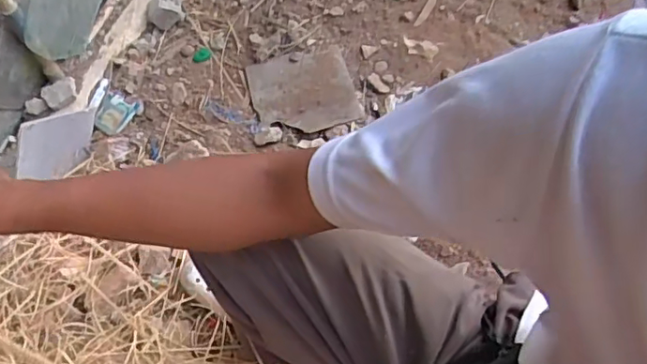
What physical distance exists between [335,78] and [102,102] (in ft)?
1.624

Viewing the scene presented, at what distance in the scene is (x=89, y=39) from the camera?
4.027 ft

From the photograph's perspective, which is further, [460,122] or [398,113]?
[398,113]

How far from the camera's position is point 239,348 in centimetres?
87.9

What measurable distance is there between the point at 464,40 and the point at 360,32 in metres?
0.230

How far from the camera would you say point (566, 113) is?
0.902 ft

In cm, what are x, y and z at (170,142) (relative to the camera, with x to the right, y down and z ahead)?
(-31.0, -8.1, 111.3)

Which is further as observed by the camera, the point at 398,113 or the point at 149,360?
the point at 149,360

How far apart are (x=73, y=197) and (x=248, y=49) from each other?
844 millimetres

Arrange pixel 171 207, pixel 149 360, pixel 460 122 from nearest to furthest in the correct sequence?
pixel 460 122, pixel 171 207, pixel 149 360

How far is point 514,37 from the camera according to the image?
127.1 centimetres

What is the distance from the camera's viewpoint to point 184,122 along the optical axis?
3.786ft

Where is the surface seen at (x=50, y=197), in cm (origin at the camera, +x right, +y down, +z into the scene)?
(-22.6, 1.3, 44.8)

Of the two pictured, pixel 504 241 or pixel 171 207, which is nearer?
pixel 504 241

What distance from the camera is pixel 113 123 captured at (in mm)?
1132

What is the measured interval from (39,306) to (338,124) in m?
0.632

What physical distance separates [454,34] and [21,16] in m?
0.910

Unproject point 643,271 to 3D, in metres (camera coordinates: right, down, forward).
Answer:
(0.145, 0.040, 0.272)

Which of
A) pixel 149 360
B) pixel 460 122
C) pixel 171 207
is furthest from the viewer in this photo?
pixel 149 360

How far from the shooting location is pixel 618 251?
0.912 ft

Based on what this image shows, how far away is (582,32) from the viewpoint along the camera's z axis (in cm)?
29.4

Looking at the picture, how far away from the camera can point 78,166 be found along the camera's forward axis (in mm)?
1073

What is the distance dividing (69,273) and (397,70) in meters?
0.760
